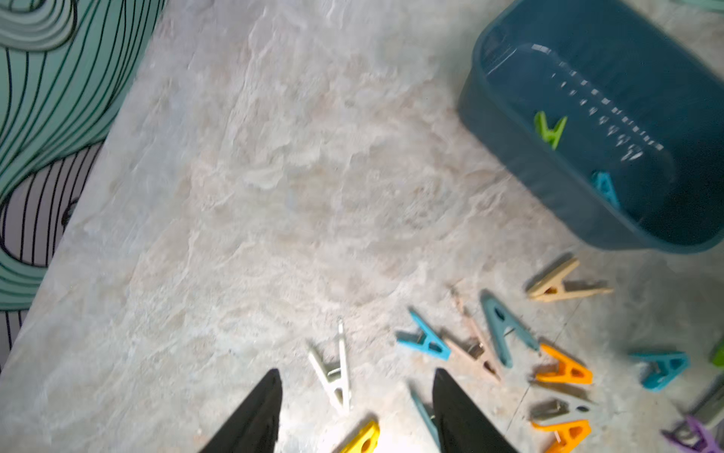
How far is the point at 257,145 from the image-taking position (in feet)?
0.903

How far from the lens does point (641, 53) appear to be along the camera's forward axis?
24.3cm

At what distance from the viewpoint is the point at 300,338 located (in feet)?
0.777

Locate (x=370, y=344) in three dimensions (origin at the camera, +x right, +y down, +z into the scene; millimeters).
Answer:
(13, 100, 237)

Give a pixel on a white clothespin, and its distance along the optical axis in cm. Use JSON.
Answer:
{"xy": [333, 372], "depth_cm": 23.2}

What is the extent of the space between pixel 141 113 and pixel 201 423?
306 millimetres

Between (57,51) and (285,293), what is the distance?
0.337 metres

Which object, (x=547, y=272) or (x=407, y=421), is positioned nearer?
(x=407, y=421)

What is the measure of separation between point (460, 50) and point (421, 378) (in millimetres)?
339

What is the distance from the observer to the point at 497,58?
0.286m

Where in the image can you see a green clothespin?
(551, 137)

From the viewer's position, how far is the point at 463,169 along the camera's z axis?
27.0 cm

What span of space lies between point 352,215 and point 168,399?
0.748 ft

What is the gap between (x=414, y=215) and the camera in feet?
0.854

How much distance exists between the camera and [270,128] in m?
0.279

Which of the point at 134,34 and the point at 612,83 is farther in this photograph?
the point at 134,34

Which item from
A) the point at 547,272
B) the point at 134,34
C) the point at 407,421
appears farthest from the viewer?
the point at 134,34

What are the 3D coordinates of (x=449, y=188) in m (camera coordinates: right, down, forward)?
(0.096, -0.040, 0.266)

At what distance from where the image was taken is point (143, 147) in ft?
0.903
